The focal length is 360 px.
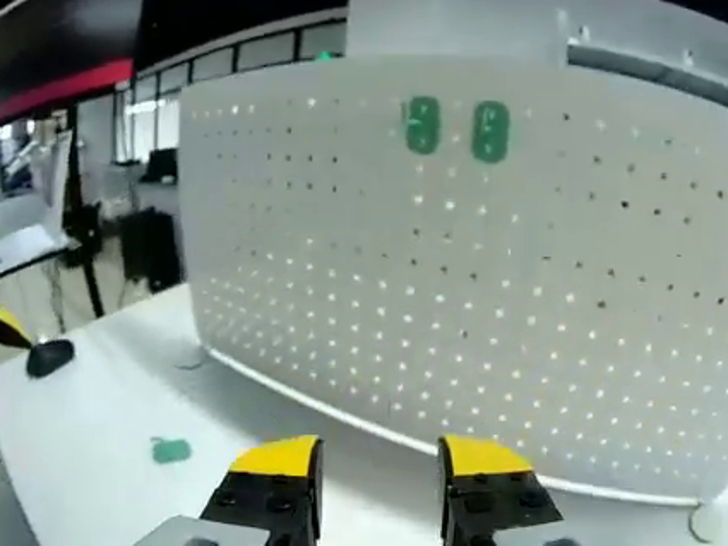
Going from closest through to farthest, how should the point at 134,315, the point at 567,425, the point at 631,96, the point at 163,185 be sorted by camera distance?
the point at 631,96 < the point at 567,425 < the point at 134,315 < the point at 163,185

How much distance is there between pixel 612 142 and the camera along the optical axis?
19.2 cm

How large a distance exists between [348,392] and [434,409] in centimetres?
9.7

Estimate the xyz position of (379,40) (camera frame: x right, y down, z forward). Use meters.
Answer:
(0.103, -1.852, 2.462)

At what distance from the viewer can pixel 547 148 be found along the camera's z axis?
0.217 m

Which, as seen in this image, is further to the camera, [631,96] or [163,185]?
[163,185]

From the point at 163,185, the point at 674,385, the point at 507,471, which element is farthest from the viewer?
the point at 163,185

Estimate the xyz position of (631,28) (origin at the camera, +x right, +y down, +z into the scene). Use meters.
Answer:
(1.926, -1.799, 1.641)

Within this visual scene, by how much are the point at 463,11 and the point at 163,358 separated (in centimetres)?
299.6

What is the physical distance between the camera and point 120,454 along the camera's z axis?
0.962 ft

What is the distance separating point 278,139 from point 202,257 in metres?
0.198

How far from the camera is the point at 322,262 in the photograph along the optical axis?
33.9 centimetres

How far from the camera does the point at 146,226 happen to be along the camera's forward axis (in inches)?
87.31

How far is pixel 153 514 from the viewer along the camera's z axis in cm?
23.7

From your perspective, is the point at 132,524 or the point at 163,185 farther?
the point at 163,185

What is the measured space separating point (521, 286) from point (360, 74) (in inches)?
8.33

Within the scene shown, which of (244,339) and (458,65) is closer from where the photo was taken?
(458,65)

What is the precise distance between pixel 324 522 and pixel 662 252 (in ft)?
1.138

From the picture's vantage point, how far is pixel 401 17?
7.675 ft

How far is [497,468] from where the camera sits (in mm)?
79

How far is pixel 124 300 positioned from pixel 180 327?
2.216m

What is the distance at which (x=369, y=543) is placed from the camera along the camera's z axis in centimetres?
24.5

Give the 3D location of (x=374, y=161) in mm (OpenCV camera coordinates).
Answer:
(8, -90, 283)
